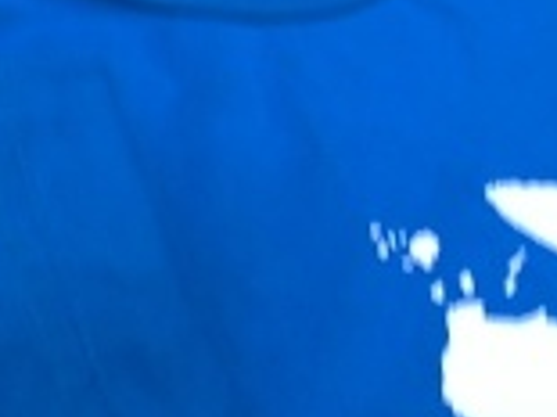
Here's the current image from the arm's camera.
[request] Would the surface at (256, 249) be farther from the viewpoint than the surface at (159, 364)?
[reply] yes
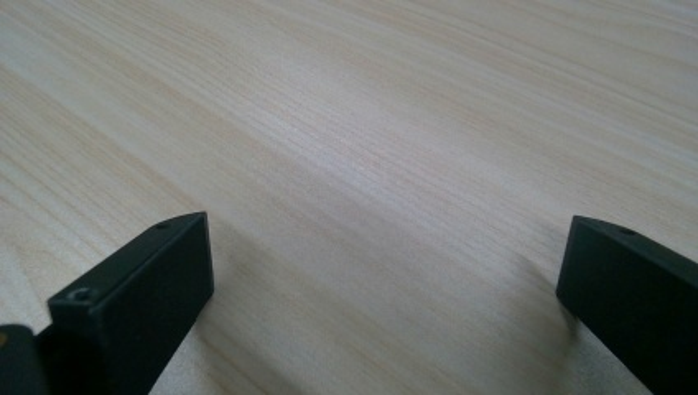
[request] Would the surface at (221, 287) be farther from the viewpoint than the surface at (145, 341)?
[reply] yes
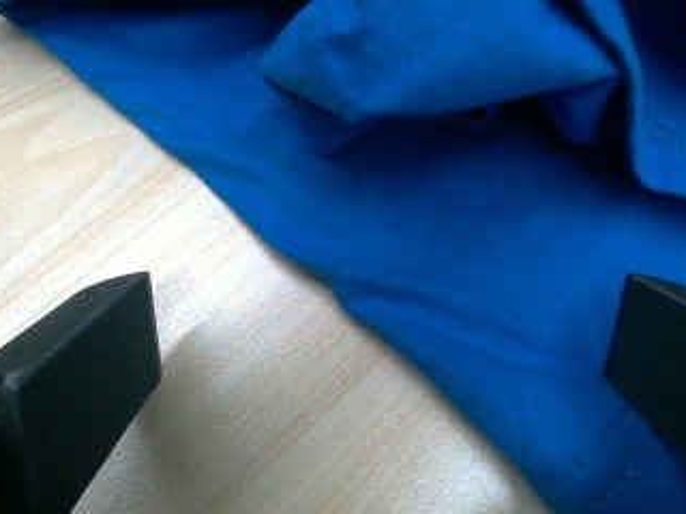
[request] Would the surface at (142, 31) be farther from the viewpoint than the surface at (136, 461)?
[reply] yes
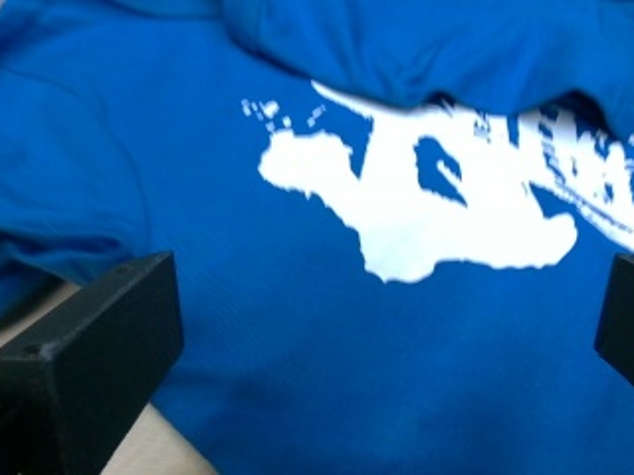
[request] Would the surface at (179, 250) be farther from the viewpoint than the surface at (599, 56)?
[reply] no
